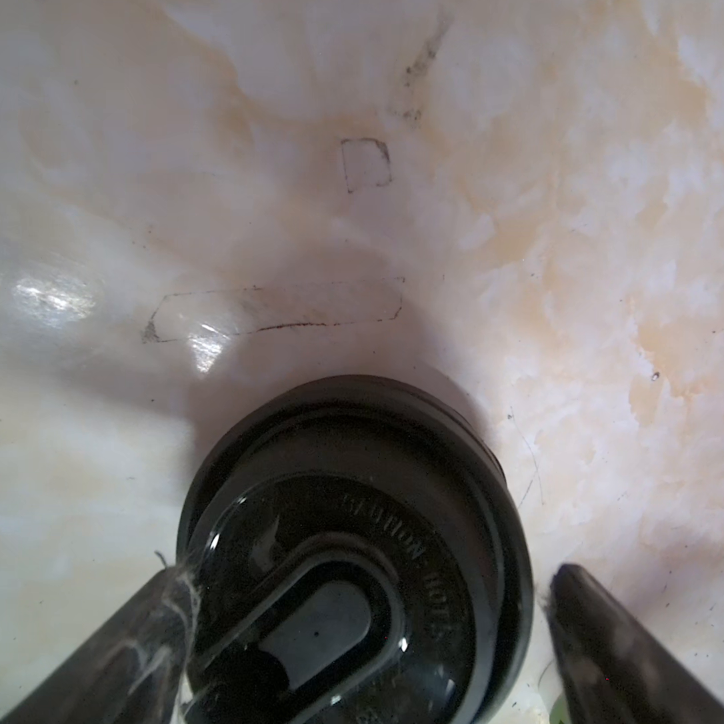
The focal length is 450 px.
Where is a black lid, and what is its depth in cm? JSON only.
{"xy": [353, 539], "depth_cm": 9.4}
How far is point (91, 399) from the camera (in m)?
0.115
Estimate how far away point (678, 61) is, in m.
0.125
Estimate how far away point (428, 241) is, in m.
0.125
